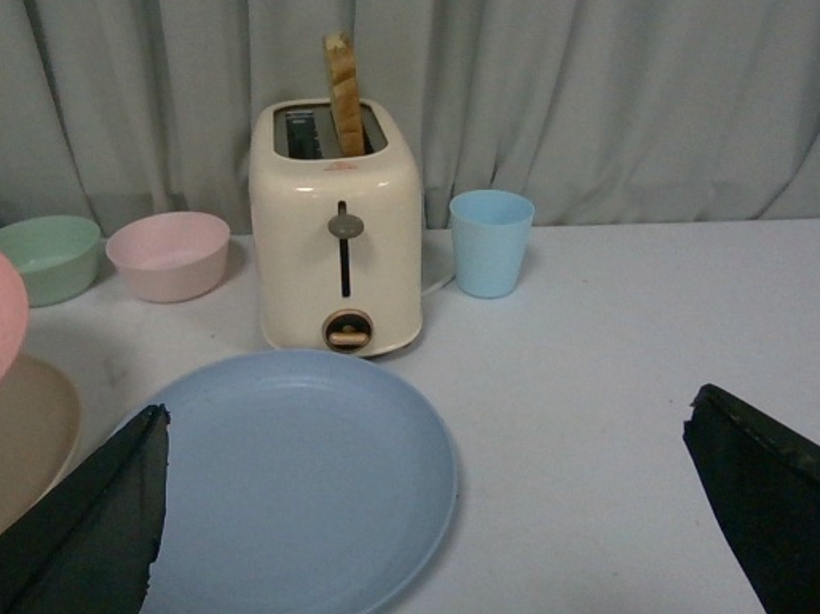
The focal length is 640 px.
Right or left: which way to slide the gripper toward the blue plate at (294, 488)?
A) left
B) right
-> A) left
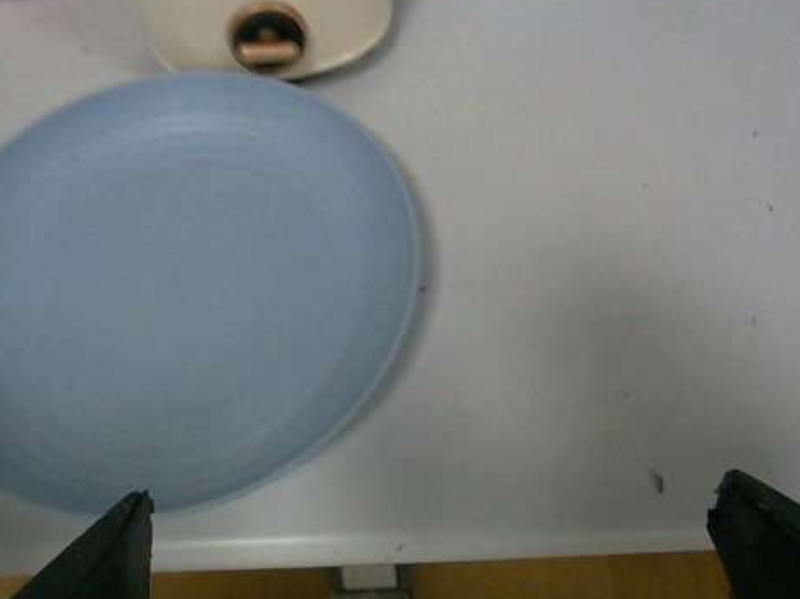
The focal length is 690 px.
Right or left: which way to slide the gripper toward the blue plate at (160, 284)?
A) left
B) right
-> A) left
